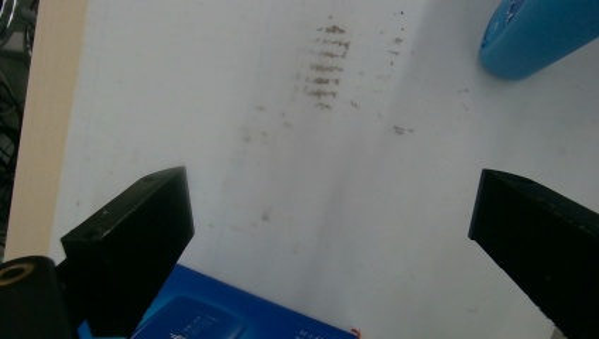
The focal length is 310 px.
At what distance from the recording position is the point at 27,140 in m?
0.353

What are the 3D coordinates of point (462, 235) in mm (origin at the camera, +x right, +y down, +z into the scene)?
(136, 55, 255)

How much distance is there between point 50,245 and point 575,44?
1.644 ft

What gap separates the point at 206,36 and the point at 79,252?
0.912ft

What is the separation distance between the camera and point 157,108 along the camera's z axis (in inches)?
12.21

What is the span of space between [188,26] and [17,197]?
0.293 m

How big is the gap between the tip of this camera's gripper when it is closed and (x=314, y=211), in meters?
0.170

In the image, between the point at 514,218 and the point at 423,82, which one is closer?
the point at 514,218

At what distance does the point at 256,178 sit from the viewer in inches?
11.46

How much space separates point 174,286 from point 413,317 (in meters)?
0.215

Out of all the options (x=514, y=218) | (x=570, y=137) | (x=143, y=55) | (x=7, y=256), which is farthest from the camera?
(x=7, y=256)

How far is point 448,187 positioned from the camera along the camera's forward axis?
10.03 inches

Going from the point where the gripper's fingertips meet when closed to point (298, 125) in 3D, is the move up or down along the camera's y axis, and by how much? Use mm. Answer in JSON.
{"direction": "up", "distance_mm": 48}

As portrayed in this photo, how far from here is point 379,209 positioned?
0.880 ft

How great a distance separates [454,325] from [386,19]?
0.878 ft

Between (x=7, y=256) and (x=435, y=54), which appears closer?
(x=435, y=54)

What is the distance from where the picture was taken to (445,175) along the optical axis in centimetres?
25.4

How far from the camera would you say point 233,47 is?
0.944ft

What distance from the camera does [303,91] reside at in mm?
276

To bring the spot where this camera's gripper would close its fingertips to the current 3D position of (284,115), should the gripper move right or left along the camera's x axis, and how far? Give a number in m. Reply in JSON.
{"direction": "left", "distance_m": 0.024}

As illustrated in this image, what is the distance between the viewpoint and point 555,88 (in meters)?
0.233

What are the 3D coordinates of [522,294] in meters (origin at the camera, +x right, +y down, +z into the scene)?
(0.182, 0.102, 0.249)

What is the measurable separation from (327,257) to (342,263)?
15 mm

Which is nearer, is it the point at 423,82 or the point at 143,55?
the point at 423,82

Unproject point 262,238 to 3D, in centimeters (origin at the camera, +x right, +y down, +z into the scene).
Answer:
(-3.6, 6.5, 29.4)

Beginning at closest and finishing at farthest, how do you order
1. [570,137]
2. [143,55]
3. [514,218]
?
1. [514,218]
2. [570,137]
3. [143,55]

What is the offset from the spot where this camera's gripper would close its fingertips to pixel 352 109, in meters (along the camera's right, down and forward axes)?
(0.036, -0.060, 0.154)
